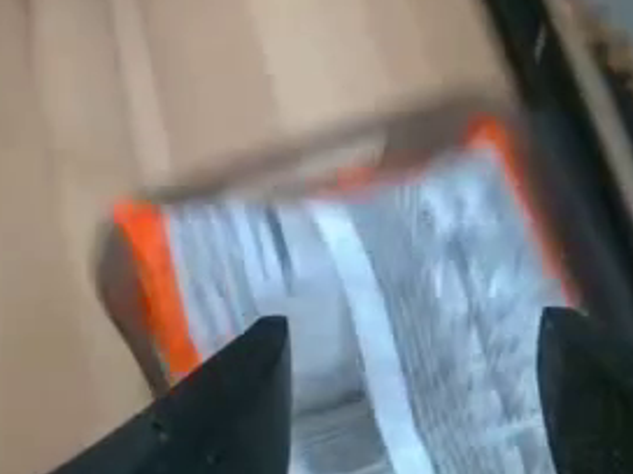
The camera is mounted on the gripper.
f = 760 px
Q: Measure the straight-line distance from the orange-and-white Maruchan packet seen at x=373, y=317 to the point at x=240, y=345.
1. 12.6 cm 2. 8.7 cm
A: 2
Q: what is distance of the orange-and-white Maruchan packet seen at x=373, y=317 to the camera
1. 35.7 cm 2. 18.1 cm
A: 2
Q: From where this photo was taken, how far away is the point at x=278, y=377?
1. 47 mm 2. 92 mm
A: 2
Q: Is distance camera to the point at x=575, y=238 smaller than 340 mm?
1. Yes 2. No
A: 1
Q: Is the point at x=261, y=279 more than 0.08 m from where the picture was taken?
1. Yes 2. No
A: 1
